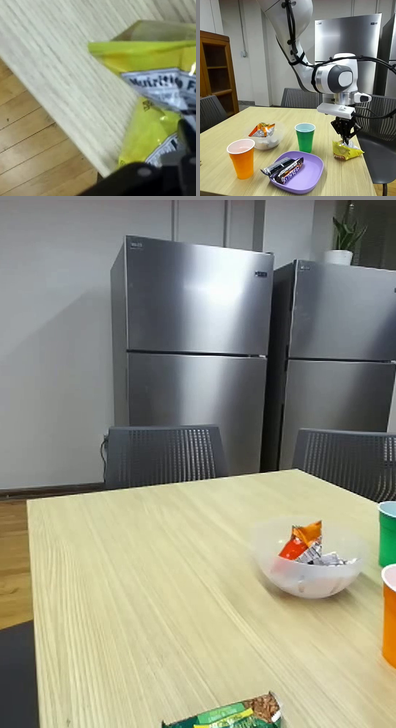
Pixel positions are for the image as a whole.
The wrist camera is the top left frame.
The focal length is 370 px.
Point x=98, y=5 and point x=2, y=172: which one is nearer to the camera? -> Point x=98, y=5
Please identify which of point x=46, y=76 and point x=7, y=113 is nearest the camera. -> Point x=46, y=76
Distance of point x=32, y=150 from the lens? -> ~1089mm
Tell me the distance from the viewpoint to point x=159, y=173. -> ~118mm
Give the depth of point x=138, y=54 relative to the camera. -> ~163mm
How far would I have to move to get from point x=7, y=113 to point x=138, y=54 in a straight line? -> ~937mm
